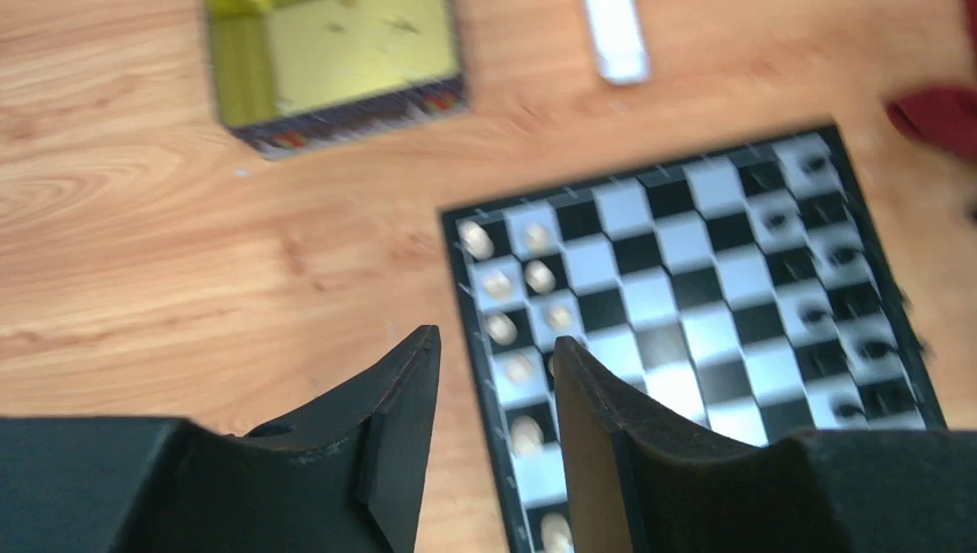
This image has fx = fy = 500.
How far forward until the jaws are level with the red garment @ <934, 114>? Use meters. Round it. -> 0.23 metres
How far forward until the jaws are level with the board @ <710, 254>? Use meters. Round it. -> 0.15 metres
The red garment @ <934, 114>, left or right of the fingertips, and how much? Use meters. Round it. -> Right: 0.30 metres
